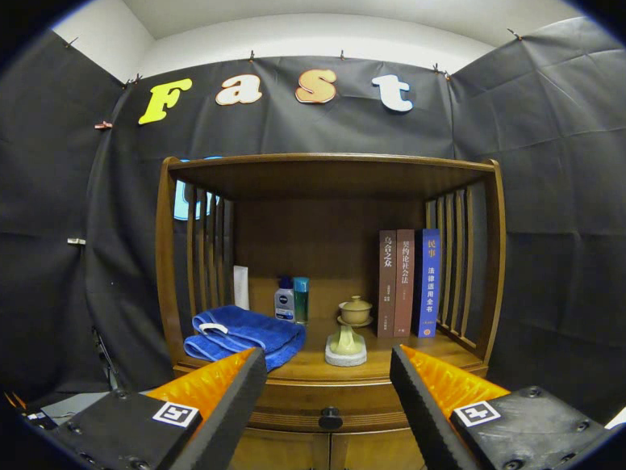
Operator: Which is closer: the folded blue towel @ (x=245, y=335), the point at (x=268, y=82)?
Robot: I'd say the folded blue towel @ (x=245, y=335).
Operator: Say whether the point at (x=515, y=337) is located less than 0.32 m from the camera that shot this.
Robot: no
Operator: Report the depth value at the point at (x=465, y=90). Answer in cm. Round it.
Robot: I'd say 109 cm.
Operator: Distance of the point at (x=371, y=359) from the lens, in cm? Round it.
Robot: 42 cm or so.
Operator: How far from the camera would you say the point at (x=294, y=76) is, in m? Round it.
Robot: Looks like 1.19 m.
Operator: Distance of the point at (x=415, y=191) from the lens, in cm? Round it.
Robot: 58 cm.
